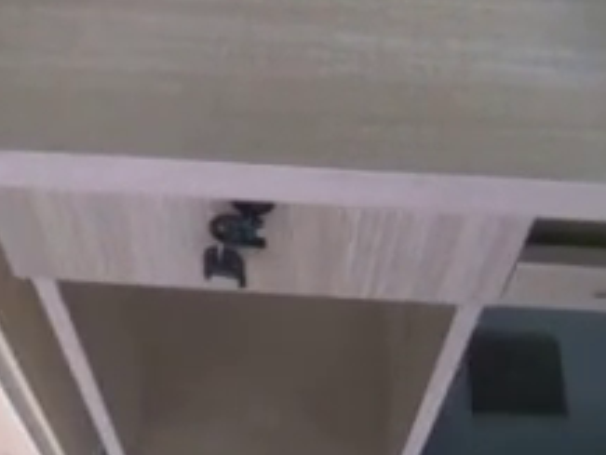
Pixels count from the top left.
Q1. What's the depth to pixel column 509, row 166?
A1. 0.425 meters

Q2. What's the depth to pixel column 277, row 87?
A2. 0.445 meters

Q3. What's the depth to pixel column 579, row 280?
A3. 0.528 meters

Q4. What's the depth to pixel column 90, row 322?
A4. 0.690 meters

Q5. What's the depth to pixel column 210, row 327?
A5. 1.012 meters

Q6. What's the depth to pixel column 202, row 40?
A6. 0.459 meters

